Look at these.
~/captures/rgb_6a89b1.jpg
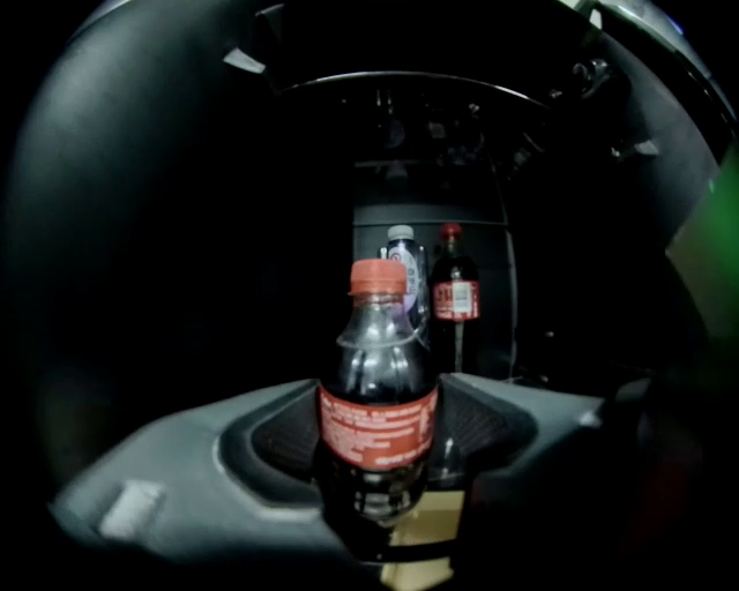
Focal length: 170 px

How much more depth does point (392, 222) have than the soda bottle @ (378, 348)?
21.3 cm.
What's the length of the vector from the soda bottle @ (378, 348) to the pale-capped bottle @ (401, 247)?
15.4 cm.
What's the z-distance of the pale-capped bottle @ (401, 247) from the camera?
20.3 cm.
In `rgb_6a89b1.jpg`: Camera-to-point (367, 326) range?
8.0 cm.
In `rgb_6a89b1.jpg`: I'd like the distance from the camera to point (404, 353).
7.4 cm.
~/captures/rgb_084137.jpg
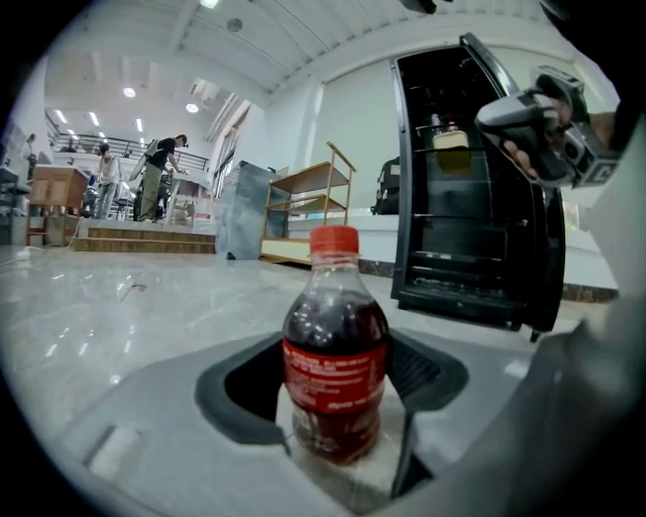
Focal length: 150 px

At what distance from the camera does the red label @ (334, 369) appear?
6.3 cm.
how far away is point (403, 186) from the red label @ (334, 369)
44.3 cm.
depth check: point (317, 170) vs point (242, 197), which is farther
Point (242, 197).
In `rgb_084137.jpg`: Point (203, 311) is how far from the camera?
24.6 cm.
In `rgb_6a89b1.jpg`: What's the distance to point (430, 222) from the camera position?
28.2 cm.
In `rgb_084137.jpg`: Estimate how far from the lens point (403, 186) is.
37.3 cm.
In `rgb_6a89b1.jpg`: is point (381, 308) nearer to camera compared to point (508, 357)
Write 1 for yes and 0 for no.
1
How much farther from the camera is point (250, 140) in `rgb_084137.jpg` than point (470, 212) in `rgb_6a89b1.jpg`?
190.9 cm.
